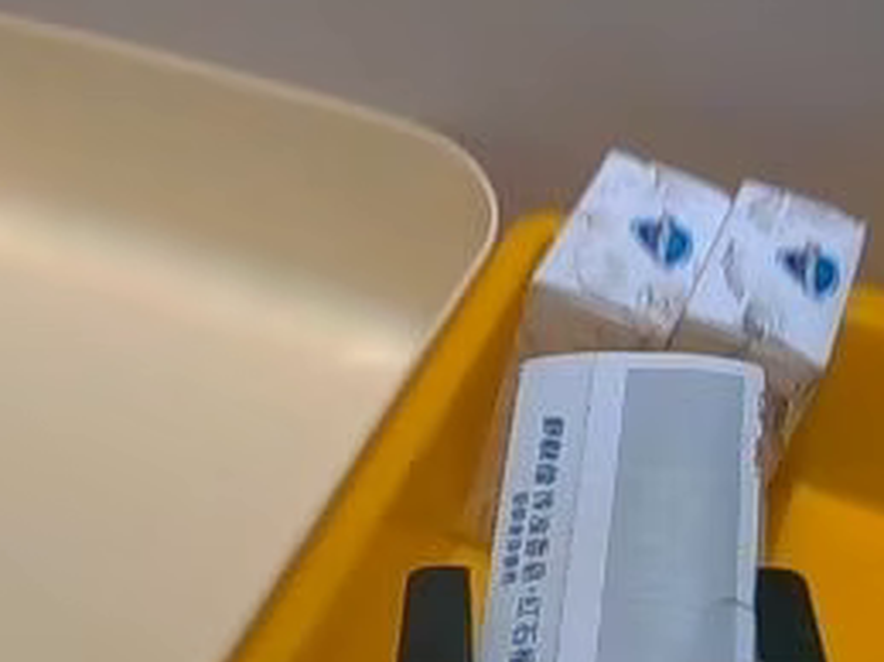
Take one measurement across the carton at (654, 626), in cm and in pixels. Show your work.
Physical size ≈ 3.1 cm
Edges: (486, 626), (752, 626)
Apparent size = 752 - 486 = 266 px
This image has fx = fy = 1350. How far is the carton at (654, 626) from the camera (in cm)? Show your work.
Distance = focal length · physical size / apparent size = 1350 · 3.1 / 266 = 15.7 cm
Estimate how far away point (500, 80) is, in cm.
38.6
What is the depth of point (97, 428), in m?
0.41
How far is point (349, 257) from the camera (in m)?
0.43
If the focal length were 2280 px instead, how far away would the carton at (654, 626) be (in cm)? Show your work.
Distance = focal length · physical size / apparent size = 2280 · 3.1 / 266 = 26.6 cm
